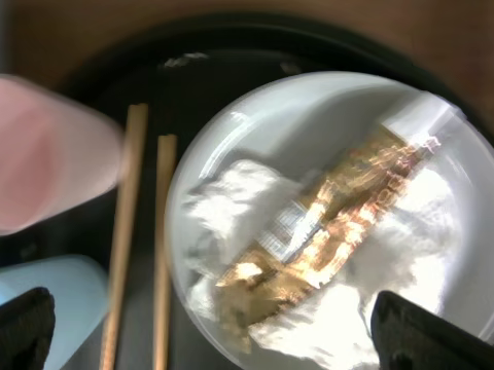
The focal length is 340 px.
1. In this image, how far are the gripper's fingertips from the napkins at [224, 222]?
Around 5.0 in.
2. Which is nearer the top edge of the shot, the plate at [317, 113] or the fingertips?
The plate at [317, 113].
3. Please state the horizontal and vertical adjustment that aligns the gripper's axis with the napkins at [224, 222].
0.3 in to the right, then 1.7 in down.
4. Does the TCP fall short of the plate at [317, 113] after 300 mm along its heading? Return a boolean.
False
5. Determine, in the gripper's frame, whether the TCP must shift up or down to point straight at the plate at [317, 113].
Up.
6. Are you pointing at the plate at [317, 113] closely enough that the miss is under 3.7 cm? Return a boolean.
False
